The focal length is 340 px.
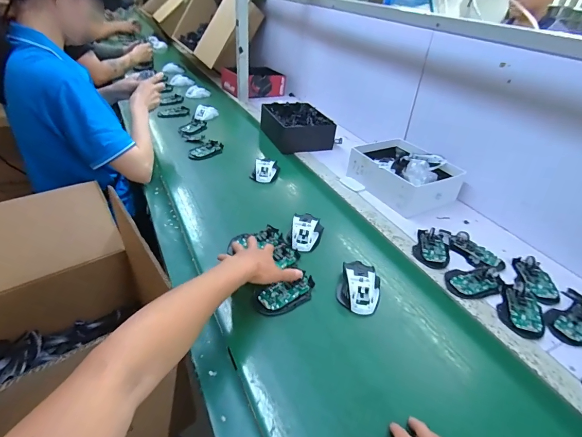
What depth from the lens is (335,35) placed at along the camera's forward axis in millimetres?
1390

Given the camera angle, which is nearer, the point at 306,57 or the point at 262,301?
the point at 262,301

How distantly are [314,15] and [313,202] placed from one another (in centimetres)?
93.2

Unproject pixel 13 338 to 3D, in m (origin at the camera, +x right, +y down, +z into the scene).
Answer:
(-0.590, 0.255, 0.725)

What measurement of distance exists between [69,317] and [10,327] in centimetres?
10.5

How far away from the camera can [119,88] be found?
101.2 cm

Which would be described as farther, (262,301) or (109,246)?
(109,246)

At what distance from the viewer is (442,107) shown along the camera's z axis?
93.5cm

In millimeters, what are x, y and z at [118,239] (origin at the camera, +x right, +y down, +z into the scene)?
(-404, 50, 797)

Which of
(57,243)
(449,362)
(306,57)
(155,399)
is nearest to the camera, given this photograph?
(449,362)

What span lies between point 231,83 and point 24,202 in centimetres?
103.4

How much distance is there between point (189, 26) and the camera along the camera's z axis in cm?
195.8

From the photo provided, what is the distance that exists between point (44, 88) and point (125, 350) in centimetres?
68.9

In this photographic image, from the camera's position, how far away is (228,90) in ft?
5.107

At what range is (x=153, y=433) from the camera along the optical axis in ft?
2.041

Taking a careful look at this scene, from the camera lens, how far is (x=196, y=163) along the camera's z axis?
97.9cm

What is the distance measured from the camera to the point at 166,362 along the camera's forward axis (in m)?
0.350

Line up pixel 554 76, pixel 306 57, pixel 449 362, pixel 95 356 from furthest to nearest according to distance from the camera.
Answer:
1. pixel 306 57
2. pixel 554 76
3. pixel 449 362
4. pixel 95 356

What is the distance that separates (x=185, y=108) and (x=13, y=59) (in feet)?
1.992

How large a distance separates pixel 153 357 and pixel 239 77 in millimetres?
1284

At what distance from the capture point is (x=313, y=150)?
1.103 meters

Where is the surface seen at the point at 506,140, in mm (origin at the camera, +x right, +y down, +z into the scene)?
(523, -189, 828)

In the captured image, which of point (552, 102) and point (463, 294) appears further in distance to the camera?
point (552, 102)
